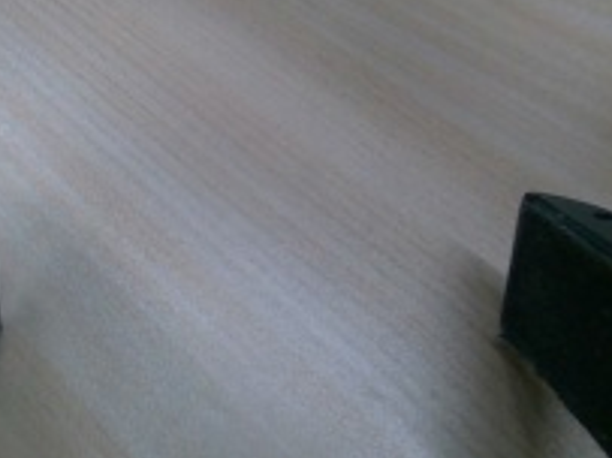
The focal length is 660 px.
### what is distance of the spot at 43,10 to the camera
(Unit: cm) Tell me briefly.
I'd say 12.7 cm.

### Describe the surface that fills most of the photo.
It is a pale surface with a streaky wood-grain pattern.

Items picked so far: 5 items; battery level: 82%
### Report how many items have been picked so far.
So far, 5 items have been picked.

### Quick one: depth of the table @ 188,58? (Unit: cm) Tell me briefly.
Somewhere near 12.6 cm.

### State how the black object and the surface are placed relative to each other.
Black object on the surface

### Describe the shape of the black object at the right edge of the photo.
It looks boxy, with flat sides and a visible corner.

